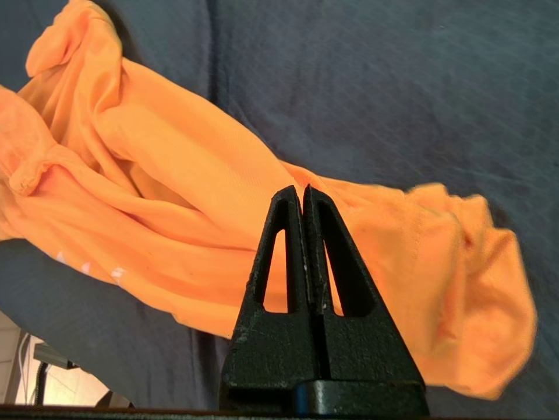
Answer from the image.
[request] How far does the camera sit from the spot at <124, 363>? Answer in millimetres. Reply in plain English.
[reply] In camera coordinates, the spot at <124, 363> has a depth of 308mm.
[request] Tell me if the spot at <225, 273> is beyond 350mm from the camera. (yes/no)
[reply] No
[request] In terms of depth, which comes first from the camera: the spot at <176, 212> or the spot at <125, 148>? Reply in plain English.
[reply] Between the spot at <176, 212> and the spot at <125, 148>, the lens is nearest to the spot at <176, 212>.
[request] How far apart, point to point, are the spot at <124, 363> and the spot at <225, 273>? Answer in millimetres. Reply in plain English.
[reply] In the real scene, the spot at <124, 363> and the spot at <225, 273> are separated by 152mm, point to point.
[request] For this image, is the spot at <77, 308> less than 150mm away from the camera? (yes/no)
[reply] No
